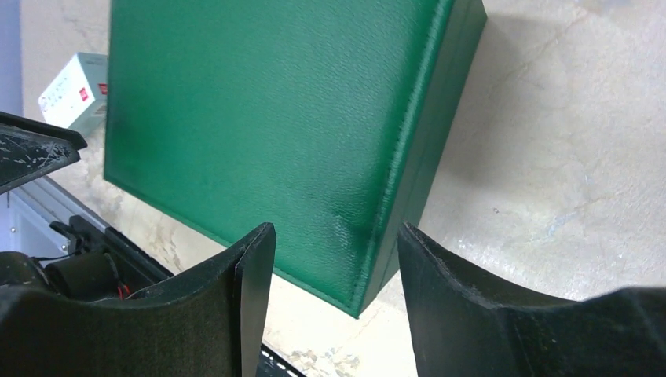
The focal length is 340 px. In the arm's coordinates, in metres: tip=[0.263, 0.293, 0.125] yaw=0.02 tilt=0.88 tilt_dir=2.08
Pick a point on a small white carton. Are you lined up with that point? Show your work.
Small white carton: pixel (72, 100)
Going straight down, the gripper lands at: (356, 219)
Gap right in the picture ≈ -0.369 m
Gap up in the picture ≈ 0.085 m
Picture right, in the arm's axes = (cos(yaw), sin(yaw)) = (cos(0.02), sin(0.02)) = (1.000, 0.020)
Picture up, in the arm's axes = (-sin(yaw), cos(yaw)) = (-0.020, 1.000)
Move = gap right × picture right + gap up × picture up = -0.369 × (1.000, 0.020) + 0.085 × (-0.020, 1.000) = (-0.371, 0.078) m
Target = tip + move = (0.263, 0.293) + (-0.371, 0.078) = (-0.108, 0.371) m
Distance to move = √((-0.371)² + 0.078²) = 0.379 m
Lined up (within 0.02 m)? 0.379 ≥ 0.02, so no
